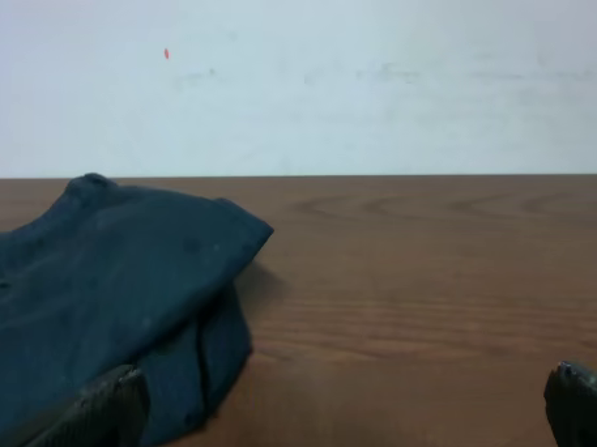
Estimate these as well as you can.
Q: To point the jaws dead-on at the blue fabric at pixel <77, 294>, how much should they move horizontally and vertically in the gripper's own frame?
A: Left 168 mm and down 75 mm.
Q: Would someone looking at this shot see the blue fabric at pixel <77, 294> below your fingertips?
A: No.
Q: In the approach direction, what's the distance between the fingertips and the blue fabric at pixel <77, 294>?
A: 146 mm.
